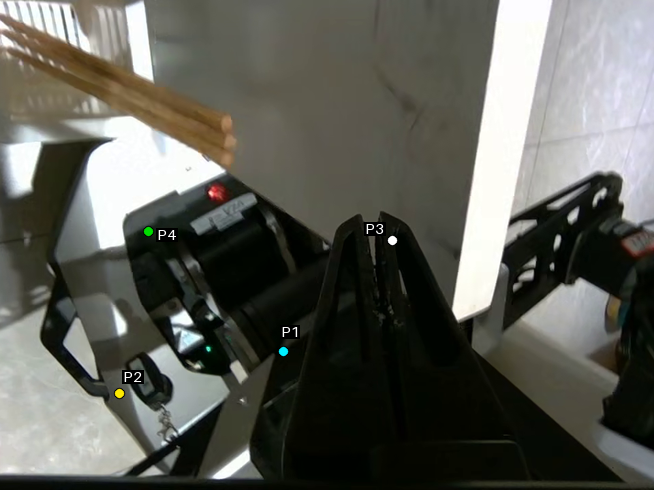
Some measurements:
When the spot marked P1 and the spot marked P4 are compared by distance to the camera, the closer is the spot marked P1.
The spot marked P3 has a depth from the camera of 12.6 cm.
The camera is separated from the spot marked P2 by 71.1 cm.
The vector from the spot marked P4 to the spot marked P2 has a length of 28.3 cm.
